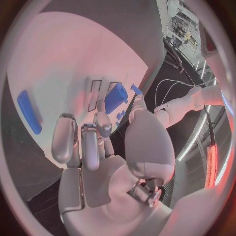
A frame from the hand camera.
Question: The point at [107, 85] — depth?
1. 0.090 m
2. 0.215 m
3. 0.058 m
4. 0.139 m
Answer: 4

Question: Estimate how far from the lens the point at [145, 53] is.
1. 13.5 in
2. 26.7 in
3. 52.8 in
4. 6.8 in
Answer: 4

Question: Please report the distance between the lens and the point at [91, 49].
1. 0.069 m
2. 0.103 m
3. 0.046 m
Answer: 1

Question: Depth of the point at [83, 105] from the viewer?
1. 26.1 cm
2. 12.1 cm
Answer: 2

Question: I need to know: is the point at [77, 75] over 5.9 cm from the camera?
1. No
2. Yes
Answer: 2

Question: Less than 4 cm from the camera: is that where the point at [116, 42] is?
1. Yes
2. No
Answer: 2

